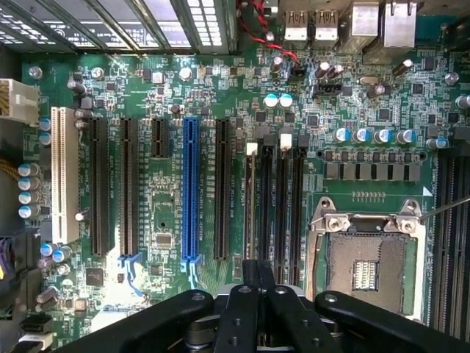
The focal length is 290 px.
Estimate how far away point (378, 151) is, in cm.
18.7
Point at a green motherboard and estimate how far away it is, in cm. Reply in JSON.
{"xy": [169, 87], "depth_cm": 18.9}
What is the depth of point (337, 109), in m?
0.186
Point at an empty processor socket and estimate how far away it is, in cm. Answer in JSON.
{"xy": [366, 268], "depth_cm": 18.9}
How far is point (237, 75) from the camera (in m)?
0.187
